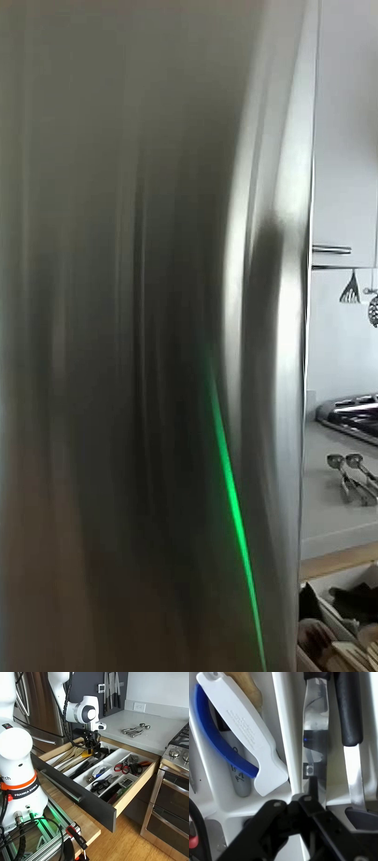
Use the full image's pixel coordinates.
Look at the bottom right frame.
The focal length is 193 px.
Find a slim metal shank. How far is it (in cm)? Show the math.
Pixel: (353, 769)
Edge pixels: (351, 746), (356, 803)
Apparent size = √((356 − 351)² + (803 − 746)²) = 57 px
Physical size ≈ 6.1 cm
Depth = focal length × physical size / apparent size = 193 × 6.1 / 57 = 20.7 cm
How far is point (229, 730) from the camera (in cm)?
23.0
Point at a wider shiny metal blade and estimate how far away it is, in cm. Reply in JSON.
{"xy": [316, 711], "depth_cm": 20.5}
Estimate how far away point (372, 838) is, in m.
0.092
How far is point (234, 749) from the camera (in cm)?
23.6
